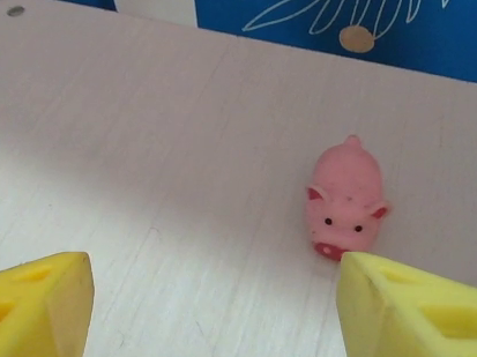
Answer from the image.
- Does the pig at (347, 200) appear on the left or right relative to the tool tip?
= right
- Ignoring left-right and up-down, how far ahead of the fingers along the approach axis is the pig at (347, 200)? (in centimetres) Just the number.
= 7.4
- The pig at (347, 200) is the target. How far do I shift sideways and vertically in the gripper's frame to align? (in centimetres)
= right by 5.1, down by 3.7
